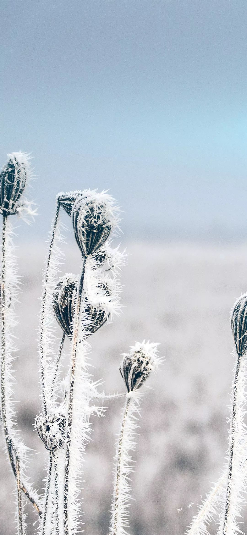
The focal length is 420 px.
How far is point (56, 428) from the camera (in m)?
0.288
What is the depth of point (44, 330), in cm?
31.3
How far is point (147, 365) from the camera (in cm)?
26.7
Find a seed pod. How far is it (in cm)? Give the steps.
Location: (69, 308)
Edge pixels: (55, 286), (96, 330)
Size in the image = sqrt((96 - 55)^2 + (330 - 286)^2) = 60 px
Physical size: about 4.2 cm
Depth = focal length * physical size / size in the image = 420 * 4.2 / 60 = 29.4 cm
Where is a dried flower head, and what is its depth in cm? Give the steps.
Location: (93, 220)
Edge pixels: (86, 256), (98, 193)
Size in the image = sqrt((98 - 86)^2 + (256 - 193)^2) = 64 px
Physical size: about 3.7 cm
Depth = focal length * physical size / size in the image = 420 * 3.7 / 64 = 24.3 cm
